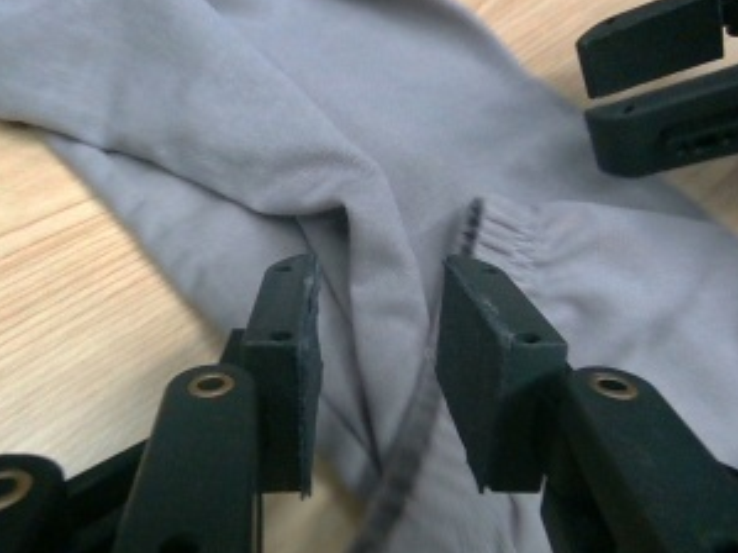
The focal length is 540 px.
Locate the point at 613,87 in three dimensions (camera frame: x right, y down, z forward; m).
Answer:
(0.084, -0.065, 0.191)

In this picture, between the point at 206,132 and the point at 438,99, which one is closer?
the point at 206,132

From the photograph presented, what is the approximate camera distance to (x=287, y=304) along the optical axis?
3.30 inches

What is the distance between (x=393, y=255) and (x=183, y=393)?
0.086 m

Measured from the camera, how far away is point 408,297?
139 millimetres

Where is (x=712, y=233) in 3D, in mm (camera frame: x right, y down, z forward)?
(115, -15, 189)

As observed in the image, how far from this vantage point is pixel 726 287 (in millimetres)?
175

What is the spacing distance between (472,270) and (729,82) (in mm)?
99

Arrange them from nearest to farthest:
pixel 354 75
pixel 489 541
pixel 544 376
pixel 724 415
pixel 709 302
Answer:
pixel 544 376, pixel 489 541, pixel 724 415, pixel 709 302, pixel 354 75

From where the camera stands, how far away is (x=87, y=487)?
6.1 cm

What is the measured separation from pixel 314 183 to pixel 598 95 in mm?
109

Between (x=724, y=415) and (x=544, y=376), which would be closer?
(x=544, y=376)

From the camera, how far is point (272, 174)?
0.156m

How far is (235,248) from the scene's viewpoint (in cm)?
15.2

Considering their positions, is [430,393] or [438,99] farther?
[438,99]

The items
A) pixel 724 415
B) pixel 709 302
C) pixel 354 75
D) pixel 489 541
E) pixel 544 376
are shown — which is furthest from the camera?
pixel 354 75

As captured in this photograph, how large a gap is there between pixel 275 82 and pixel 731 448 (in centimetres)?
16.0

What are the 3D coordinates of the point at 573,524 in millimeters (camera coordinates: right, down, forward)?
(26, 32, 70)

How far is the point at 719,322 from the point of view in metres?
0.167

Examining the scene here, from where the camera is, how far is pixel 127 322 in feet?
0.458

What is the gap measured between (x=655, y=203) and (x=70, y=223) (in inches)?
7.53

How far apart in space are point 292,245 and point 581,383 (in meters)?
0.101

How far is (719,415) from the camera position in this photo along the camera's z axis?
14.5cm
